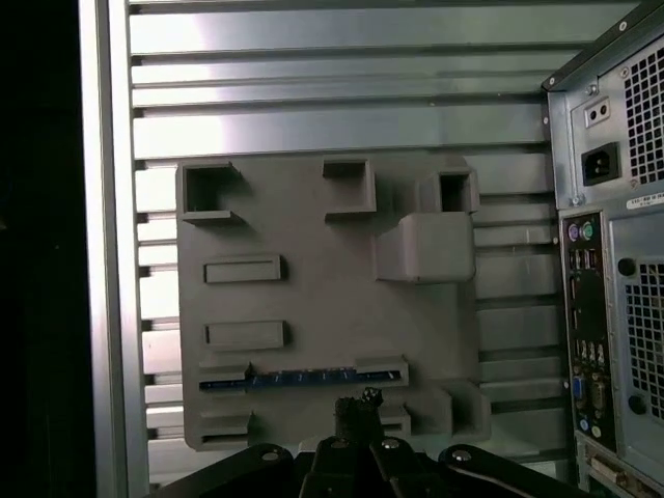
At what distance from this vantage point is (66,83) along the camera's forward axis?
104.5cm

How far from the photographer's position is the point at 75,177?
1.034m

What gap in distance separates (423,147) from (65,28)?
1.171m

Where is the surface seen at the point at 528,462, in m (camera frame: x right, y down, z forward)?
(0.151, 0.158, 0.310)

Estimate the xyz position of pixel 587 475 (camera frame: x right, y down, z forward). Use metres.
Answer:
(0.184, 0.158, 0.291)

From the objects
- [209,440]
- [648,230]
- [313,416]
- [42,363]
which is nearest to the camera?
[648,230]

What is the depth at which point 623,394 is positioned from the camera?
251mm

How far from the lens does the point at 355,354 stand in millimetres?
300

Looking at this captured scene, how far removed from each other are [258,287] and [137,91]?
0.174 meters

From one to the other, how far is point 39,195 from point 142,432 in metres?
0.990

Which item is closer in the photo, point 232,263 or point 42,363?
point 232,263

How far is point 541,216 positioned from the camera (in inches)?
12.53

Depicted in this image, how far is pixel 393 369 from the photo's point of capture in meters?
0.279

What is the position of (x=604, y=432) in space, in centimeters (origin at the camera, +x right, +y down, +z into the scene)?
(18.0, 11.7, 26.7)

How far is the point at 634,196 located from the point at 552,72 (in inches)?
5.57

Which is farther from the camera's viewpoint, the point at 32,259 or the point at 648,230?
the point at 32,259

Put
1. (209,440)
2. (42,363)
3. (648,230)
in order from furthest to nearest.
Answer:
(42,363) > (209,440) > (648,230)

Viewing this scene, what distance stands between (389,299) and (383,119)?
0.137 meters

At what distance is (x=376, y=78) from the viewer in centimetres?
31.6

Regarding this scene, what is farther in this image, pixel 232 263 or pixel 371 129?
pixel 371 129

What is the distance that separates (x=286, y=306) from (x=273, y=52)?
7.61 inches

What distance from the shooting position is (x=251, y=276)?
0.947 ft

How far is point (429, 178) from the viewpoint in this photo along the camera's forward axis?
0.914 ft
